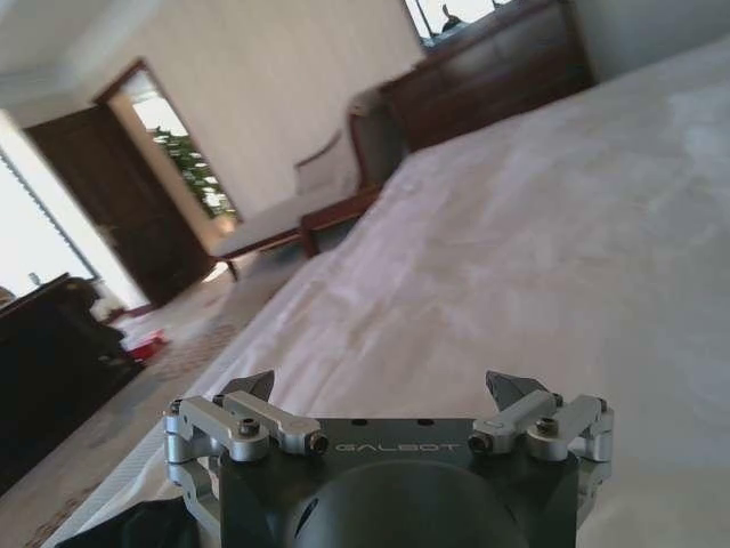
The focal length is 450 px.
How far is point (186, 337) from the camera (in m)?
3.230
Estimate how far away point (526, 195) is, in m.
0.709
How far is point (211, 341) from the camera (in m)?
2.884
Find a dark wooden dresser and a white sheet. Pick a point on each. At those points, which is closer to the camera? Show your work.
Dark wooden dresser: pixel (516, 62), depth ≈ 247.9 cm
White sheet: pixel (551, 246), depth ≈ 53.7 cm
Compare the depths: 53.7 < 247.9
Answer: white sheet
